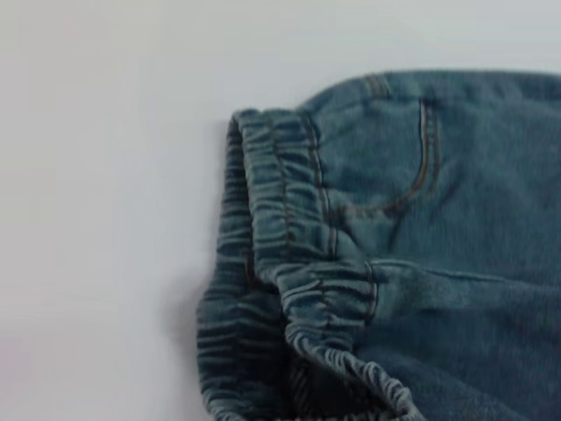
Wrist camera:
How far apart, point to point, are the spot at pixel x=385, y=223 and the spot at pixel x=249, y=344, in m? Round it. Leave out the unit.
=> 0.10
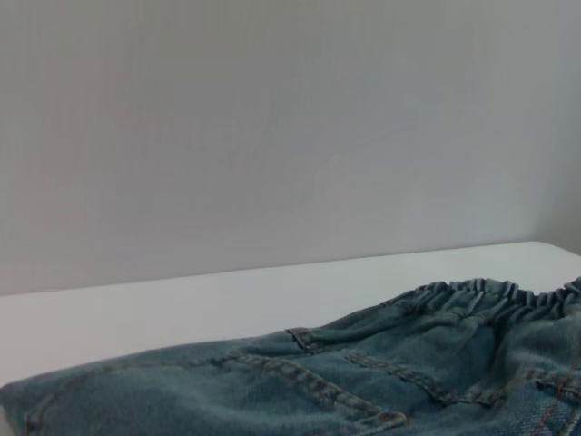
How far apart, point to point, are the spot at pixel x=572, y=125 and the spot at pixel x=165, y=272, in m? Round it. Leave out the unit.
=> 0.51
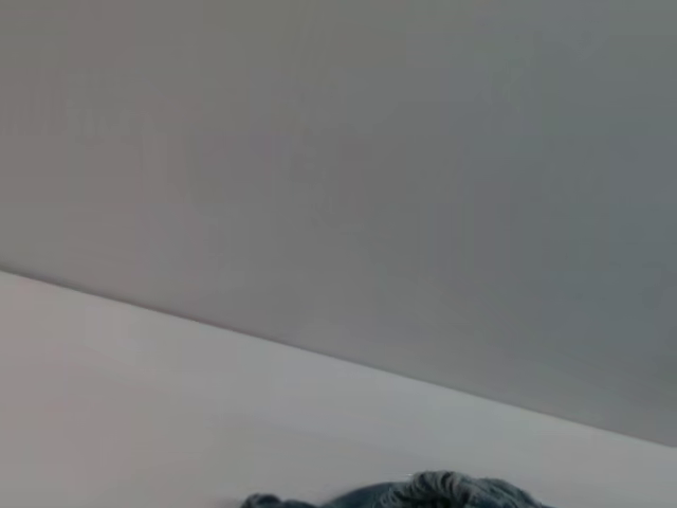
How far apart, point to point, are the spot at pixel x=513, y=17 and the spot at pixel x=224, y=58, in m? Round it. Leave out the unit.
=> 0.14
